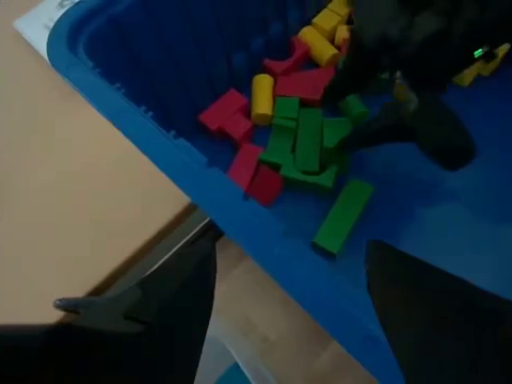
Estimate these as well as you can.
[request] What would it take, sideways and vertically, for the arm to point at the yellow block @ [264, 81]? Use a full sentence.
[reply] Centering the claw on the yellow block @ [264, 81] means moving it 1.0 cm left and 4.1 cm up.
[request] Give the horizontal offset in the image from the fingertips to the large blue bin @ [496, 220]. Use a full sentence.
[reply] For the fingers to line up with the large blue bin, the hand should shift 24.0 cm right.
[request] How much approach distance remains between the fingertips and the large blue bin? Use a full sentence.
[reply] The forward offset of the large blue bin from the gripper's fingertips along the gripper's axis is 24.1 cm.
[request] What's the left-right separation from the fingertips to the green plastic block @ [351, 201]? Use a full sentence.
[reply] Seen from the wrist camera, the green plastic block @ [351, 201] is offset from the fingertips by 8.6 cm right.
[request] The red block @ [266, 187] sideways from the fingers: how far? Use a full sentence.
[reply] The arm's lateral step to align the jaws with the red block @ [266, 187] is 0.7 cm left.
